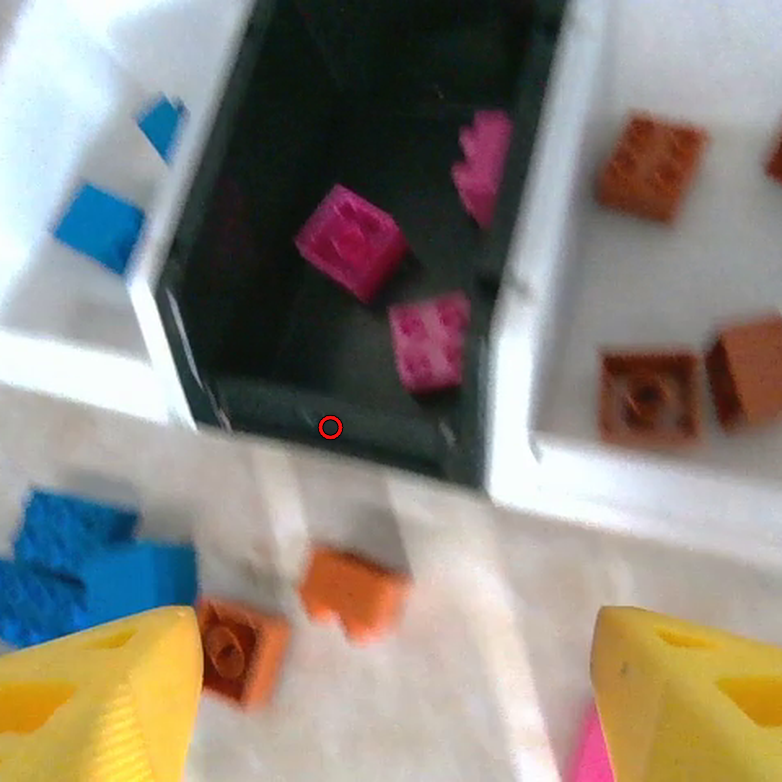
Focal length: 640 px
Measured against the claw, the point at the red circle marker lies left.
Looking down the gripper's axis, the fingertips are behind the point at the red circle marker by 13.8 cm.
